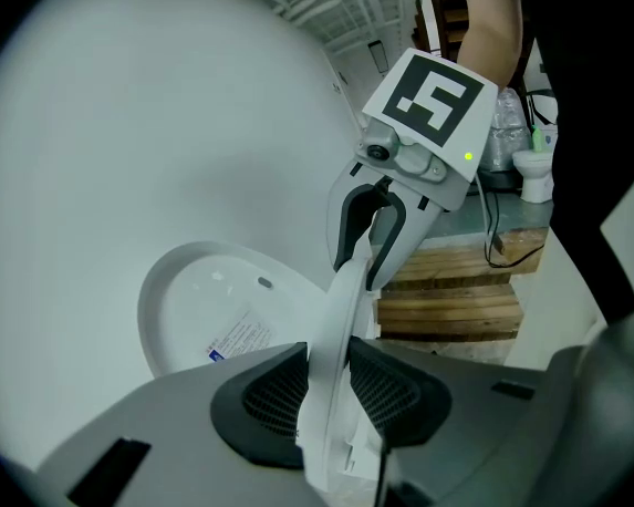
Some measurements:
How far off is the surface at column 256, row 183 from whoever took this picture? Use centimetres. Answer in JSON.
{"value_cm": 50.1}

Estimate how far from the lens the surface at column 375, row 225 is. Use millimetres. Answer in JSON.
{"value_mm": 1691}

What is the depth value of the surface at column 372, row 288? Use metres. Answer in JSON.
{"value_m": 0.147}

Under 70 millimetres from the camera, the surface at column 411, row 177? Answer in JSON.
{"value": false}

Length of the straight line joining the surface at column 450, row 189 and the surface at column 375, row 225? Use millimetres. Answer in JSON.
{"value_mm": 1681}

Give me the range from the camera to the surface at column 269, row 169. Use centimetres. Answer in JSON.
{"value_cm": 55.1}

